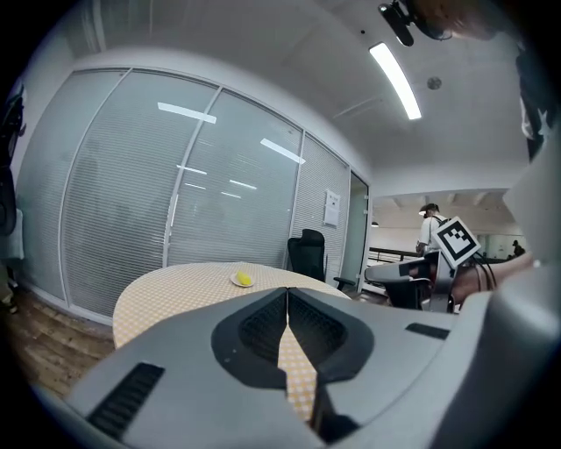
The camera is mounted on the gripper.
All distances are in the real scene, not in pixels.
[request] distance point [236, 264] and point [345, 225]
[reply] 1.71 metres.
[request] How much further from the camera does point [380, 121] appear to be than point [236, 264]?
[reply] 0.95 metres.
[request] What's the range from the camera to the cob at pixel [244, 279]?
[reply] 0.61 metres.
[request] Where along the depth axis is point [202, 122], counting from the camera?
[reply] 0.86 metres.
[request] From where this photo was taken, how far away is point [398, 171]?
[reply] 2.14 metres.
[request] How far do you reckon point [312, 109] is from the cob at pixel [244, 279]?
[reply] 2.27 metres.
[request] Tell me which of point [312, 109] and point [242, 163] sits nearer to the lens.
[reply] Point [242, 163].
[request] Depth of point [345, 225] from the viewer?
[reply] 1.97 metres.
